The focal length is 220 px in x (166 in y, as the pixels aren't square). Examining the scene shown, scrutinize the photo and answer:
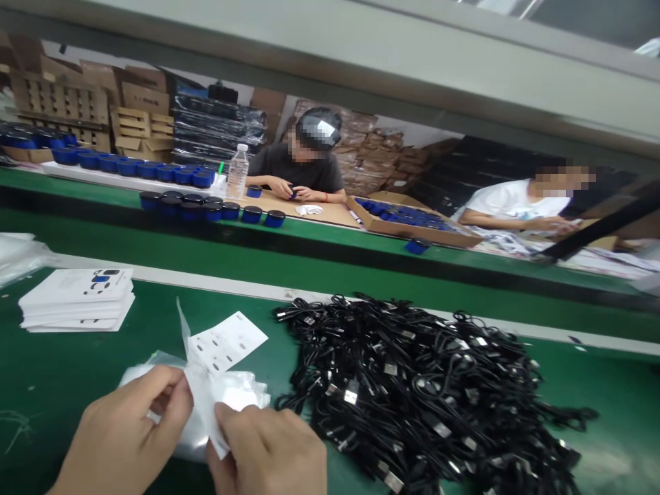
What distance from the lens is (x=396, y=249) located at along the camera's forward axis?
2.854ft

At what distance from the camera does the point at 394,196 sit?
13.163 ft

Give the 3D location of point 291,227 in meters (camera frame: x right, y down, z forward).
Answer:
(-0.129, -0.088, 0.721)

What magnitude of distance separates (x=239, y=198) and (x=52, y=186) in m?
0.558

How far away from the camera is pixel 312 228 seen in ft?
2.509

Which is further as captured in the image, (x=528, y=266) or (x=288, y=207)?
(x=528, y=266)

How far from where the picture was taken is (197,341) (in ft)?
0.836

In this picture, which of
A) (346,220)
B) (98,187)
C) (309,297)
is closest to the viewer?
(309,297)

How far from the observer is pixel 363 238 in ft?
2.722

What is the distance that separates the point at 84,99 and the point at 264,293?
390.7 centimetres

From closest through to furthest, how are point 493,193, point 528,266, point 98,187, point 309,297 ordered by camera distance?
point 309,297 → point 98,187 → point 528,266 → point 493,193

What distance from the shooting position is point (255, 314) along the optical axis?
0.349m

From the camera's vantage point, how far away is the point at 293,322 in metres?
0.348

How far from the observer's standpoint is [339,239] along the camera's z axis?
77.1cm

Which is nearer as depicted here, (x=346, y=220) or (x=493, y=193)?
(x=346, y=220)

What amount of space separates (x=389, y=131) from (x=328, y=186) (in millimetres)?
3189

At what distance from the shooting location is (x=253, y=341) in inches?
11.98

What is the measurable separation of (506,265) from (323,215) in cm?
77.5

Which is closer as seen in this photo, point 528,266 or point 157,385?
point 157,385

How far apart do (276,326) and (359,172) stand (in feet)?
13.424

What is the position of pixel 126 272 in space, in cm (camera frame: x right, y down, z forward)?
(-31.7, 5.5, 26.7)

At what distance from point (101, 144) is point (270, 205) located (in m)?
3.387

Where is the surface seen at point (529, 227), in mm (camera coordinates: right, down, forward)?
(1119, -159, 1667)
